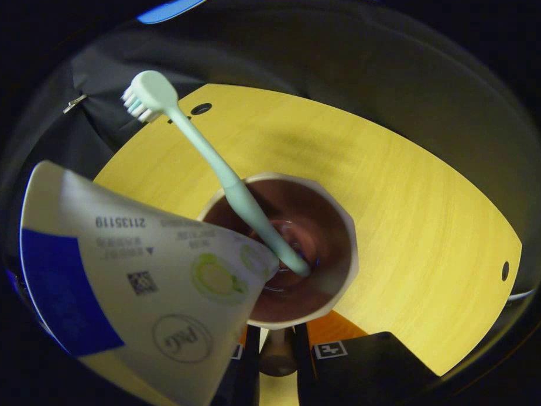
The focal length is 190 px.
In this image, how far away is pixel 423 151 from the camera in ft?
0.88

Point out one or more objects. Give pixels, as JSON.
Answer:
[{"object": "pale green toothbrush", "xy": [246, 207]}]

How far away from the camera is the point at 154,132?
0.39 meters

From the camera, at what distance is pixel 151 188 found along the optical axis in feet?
0.97

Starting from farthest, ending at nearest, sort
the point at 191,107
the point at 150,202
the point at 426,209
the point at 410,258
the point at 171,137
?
the point at 191,107 → the point at 171,137 → the point at 150,202 → the point at 426,209 → the point at 410,258

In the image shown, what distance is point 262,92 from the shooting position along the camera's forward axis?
0.39 metres

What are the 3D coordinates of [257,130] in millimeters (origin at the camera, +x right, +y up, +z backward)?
(-25, 151, -325)

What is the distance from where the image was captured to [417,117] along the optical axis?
21.5 cm

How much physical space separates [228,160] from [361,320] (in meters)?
0.32

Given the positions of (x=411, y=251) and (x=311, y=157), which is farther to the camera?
(x=311, y=157)

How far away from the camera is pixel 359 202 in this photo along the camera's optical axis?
237mm

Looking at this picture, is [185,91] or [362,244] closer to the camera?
[362,244]

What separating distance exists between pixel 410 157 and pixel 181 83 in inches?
25.68

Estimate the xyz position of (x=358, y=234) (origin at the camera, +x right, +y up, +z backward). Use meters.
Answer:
(0.111, -0.044, -0.218)

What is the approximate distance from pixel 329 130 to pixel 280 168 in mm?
132

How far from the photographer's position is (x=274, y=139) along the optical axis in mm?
308

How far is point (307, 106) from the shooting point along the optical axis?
0.35 metres

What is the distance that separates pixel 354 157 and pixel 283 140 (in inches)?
4.79
